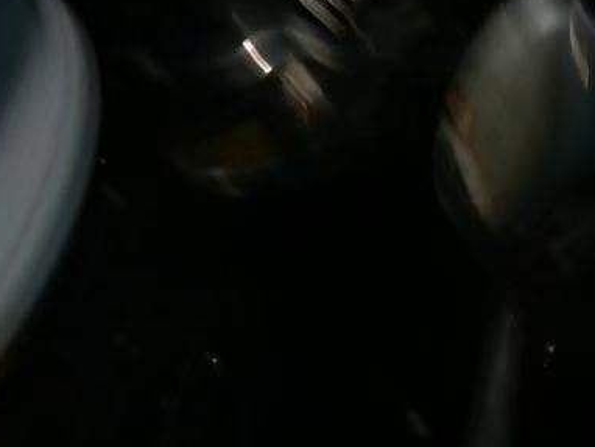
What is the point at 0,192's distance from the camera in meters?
0.169

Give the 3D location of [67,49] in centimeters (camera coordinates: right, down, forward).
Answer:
(-6.8, -5.2, 19.3)

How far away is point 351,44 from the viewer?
185mm

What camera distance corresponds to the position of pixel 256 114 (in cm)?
18.2

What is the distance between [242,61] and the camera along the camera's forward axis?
19.3 centimetres

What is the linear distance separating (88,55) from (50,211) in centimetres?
5.6

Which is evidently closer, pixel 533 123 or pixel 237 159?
pixel 533 123

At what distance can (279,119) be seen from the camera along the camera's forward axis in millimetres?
174

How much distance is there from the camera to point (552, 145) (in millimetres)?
126

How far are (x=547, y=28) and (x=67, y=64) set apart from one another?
132 millimetres

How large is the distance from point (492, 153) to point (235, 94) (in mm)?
84

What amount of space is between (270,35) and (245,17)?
0.039ft

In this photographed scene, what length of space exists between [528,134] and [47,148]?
0.124 m

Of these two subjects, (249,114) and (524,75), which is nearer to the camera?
(524,75)

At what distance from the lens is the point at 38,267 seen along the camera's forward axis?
16.6cm

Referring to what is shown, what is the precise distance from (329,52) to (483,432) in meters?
0.120

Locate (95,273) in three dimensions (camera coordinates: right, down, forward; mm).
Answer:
(-53, 13, 169)

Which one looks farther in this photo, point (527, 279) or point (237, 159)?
point (237, 159)

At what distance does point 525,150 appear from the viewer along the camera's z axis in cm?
12.8

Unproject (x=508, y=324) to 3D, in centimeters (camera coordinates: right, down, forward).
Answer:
(4.0, 1.9, 11.8)

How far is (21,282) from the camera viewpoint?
161 millimetres
